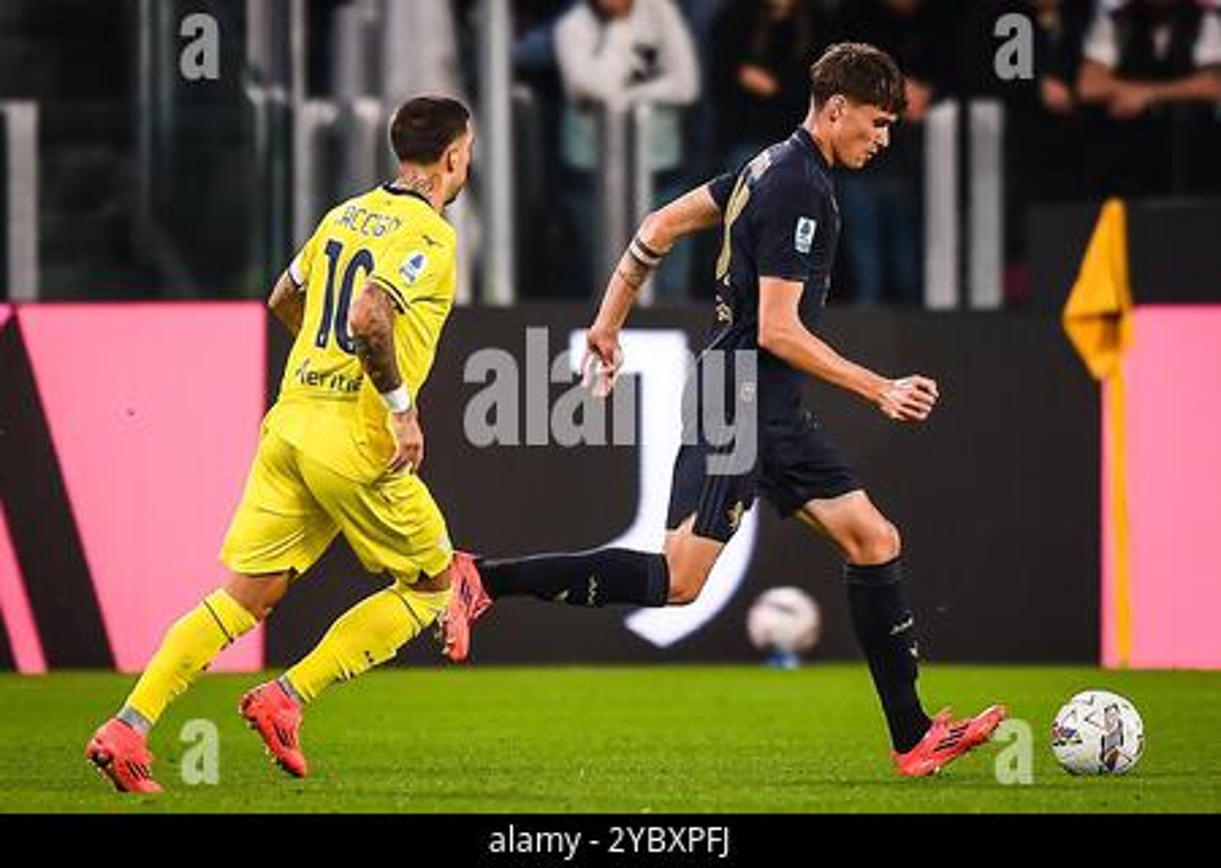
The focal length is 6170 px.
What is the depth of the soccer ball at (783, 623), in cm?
2484.4
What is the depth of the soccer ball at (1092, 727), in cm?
1706.2
